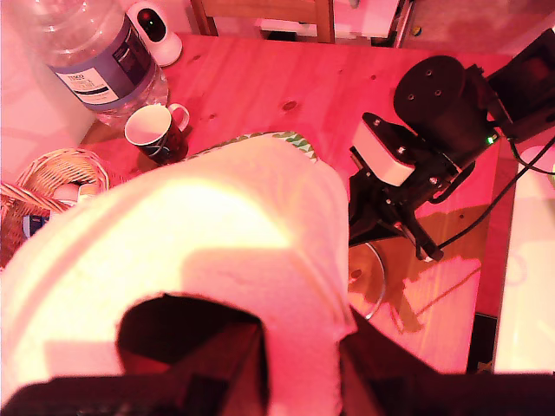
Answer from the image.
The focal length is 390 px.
1. Before I do anything, I need to know how wide the mug is. (Unit: centimetres) Tell me briefly.
For the mug, the width is 9.0 centimetres.
2. From the camera, how far is the mug? (Unit: centimetres) Tell me briefly.
The z-distance from the camera to the mug is 66.6 centimetres.
